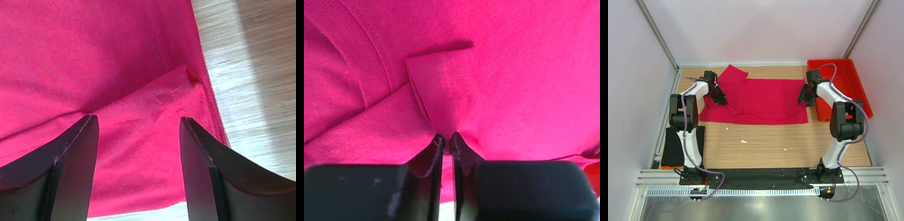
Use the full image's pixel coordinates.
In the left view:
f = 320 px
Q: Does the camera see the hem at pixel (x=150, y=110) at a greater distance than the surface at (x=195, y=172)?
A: Yes.
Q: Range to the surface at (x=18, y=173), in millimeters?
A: 77 millimeters or so.
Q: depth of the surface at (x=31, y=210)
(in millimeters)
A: Roughly 65 millimeters.
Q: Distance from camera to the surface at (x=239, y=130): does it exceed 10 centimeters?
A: Yes.
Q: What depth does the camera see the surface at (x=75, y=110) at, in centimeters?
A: I'd say 20.7 centimeters.
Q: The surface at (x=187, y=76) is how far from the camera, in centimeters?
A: Maybe 17.5 centimeters.
